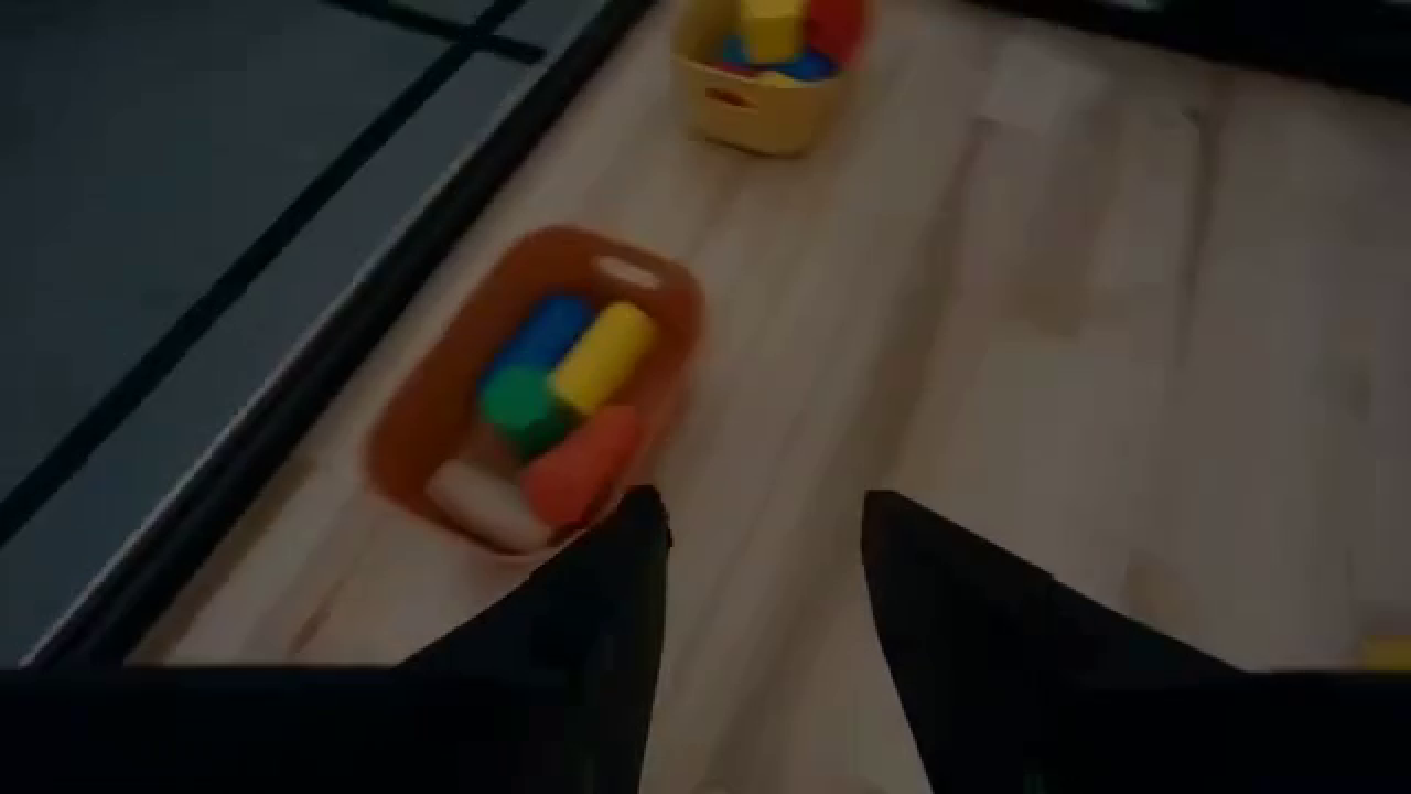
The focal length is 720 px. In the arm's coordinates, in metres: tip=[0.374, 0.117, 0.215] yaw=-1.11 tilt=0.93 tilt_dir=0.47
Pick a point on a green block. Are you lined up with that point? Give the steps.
Green block: at (521, 409)
Going straight down, the gripper lands at: (746, 739)
Offset right in the image ~ -0.090 m
Offset up in the image ~ 0.114 m
Image right, in the arm's axes = (cos(yaw), sin(yaw)) = (cos(-1.11), sin(-1.11)) = (0.445, -0.896)
Image up, in the arm's axes = (-sin(yaw), cos(yaw)) = (0.896, 0.445)
Move = offset right * image right + offset up * image up = -0.090 * (0.445, -0.896) + 0.114 * (0.896, 0.445) = (0.062, 0.131) m
New position = tip + move = (0.374, 0.117) + (0.062, 0.131) = (0.436, 0.248) m
Distance to move = sqrt(0.062**2 + 0.131**2) = 0.145 m
Lined up (within 0.02 m)? 0.145 >= 0.02, so no
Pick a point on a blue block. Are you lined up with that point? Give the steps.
Blue block: at (541, 342)
Going straight down, the gripper lands at: (746, 739)
Offset right in the image ~ -0.095 m
Offset up in the image ~ 0.169 m
Image right, in the arm's axes = (cos(yaw), sin(yaw)) = (cos(-1.11), sin(-1.11)) = (0.445, -0.896)
Image up, in the arm's axes = (-sin(yaw), cos(yaw)) = (0.896, 0.445)
Move = offset right * image right + offset up * image up = -0.095 * (0.445, -0.896) + 0.169 * (0.896, 0.445) = (0.109, 0.160) m
New position = tip + move = (0.374, 0.117) + (0.109, 0.160) = (0.483, 0.277) m
Distance to move = sqrt(0.109**2 + 0.160**2) = 0.194 m
Lined up (within 0.02 m)? 0.194 >= 0.02, so no
